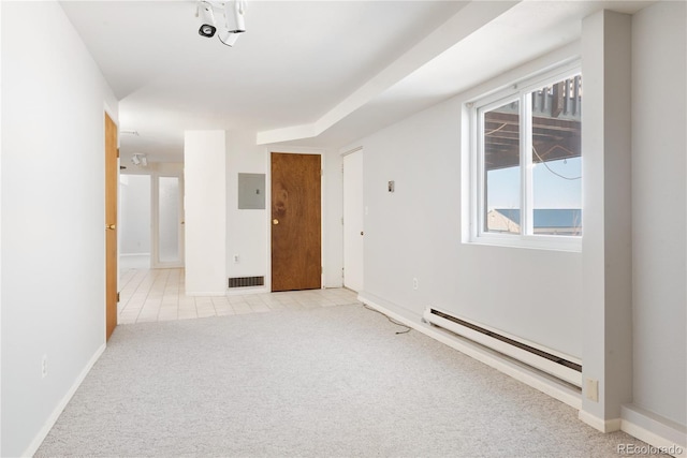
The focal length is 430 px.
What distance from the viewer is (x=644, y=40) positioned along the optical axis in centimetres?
205

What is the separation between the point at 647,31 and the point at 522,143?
102cm

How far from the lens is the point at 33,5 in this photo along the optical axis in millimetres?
1976

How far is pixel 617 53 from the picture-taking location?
6.81 ft

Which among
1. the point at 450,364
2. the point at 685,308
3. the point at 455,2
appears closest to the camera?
the point at 685,308

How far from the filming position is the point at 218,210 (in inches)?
231

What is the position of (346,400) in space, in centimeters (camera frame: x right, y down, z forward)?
(2, 97, 245)

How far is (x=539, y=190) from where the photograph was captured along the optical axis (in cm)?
287

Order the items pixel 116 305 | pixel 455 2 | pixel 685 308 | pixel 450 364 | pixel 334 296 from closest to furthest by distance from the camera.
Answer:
pixel 685 308 → pixel 455 2 → pixel 450 364 → pixel 116 305 → pixel 334 296

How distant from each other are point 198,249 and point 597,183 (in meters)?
4.94

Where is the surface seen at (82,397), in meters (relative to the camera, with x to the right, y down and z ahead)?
(-1.51, 0.97, 2.49)

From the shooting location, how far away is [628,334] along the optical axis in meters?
2.10

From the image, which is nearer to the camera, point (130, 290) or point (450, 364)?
point (450, 364)

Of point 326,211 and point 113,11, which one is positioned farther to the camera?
point 326,211

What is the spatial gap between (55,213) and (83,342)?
101 cm

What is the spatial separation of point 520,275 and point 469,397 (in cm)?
89

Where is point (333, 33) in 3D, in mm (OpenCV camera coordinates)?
(-65, -1248, 2756)

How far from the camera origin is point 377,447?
6.34ft

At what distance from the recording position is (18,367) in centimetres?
176

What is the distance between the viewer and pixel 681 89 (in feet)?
6.18

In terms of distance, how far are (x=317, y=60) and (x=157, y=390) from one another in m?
2.50

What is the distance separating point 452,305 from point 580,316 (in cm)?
129

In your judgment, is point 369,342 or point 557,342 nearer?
point 557,342
